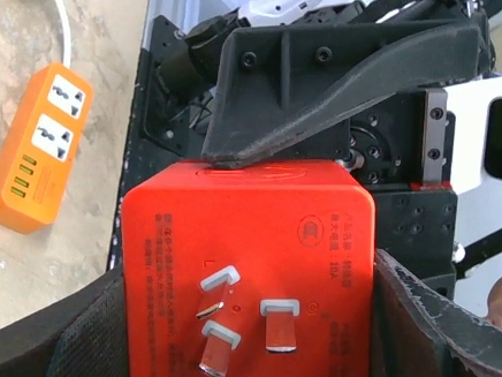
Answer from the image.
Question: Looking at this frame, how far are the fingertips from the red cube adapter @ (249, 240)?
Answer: 3.5 cm

